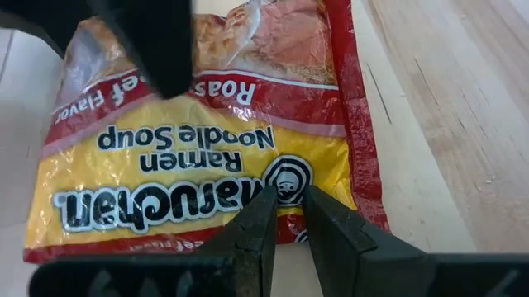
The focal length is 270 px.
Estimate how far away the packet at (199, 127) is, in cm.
10.2
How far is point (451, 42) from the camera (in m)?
0.118
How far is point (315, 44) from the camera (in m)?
0.110
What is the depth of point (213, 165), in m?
0.095
